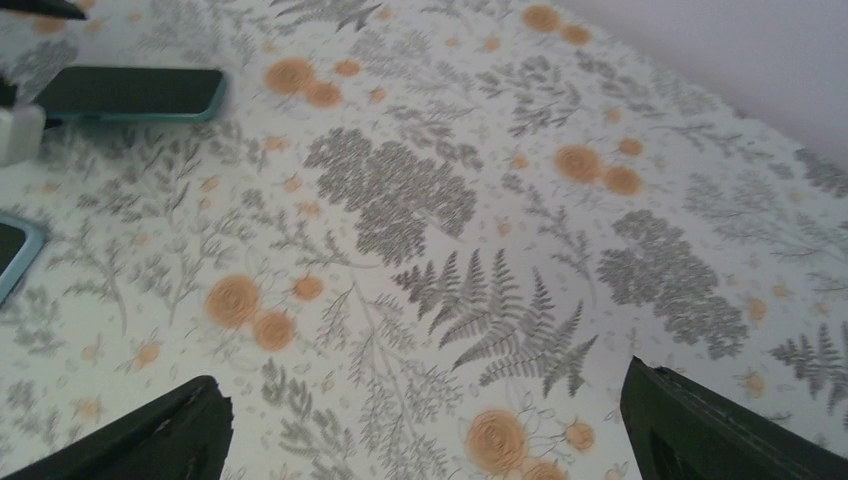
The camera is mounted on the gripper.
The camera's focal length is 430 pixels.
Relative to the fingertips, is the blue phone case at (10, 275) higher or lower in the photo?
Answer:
In the photo, the blue phone case at (10, 275) appears higher than the fingertips.
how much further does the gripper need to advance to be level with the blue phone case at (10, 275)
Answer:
Approx. 193 millimeters.
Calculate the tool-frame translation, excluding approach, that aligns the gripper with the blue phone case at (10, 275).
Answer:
The gripper should go 314 millimeters to the left and 84 millimeters down.
